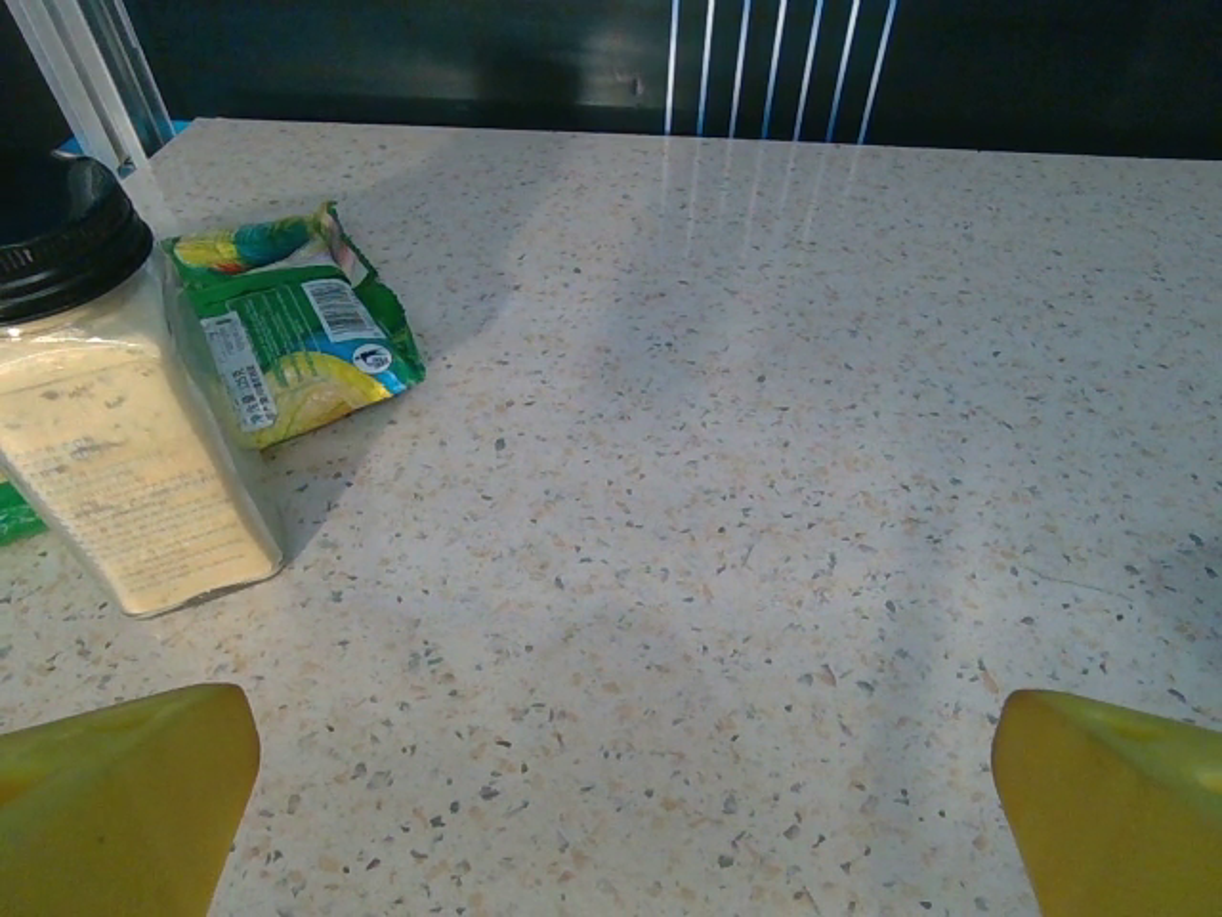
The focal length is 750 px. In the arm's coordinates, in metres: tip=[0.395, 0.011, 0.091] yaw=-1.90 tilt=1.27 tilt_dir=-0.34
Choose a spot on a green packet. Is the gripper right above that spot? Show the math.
Green packet: at (287, 325)
Where the gripper would land: (608, 914)
Offset right in the picture ≈ -0.109 m
Offset up in the picture ≈ 0.160 m
Picture right, in the arm's axes = (cos(yaw), sin(yaw)) = (cos(-1.90), sin(-1.90)) = (-0.323, -0.946)
Picture up, in the arm's axes = (-sin(yaw), cos(yaw)) = (0.946, -0.323)
Move = offset right × picture right + offset up × picture up = -0.109 × (-0.323, -0.946) + 0.160 × (0.946, -0.323) = (0.187, 0.051) m
Goal = tip + move = (0.395, 0.011) + (0.187, 0.051) = (0.582, 0.062) m
Length of the move = √(0.187² + 0.051²) = 0.194 m
Lined up (within 0.02 m)? 0.194 ≥ 0.02, so no
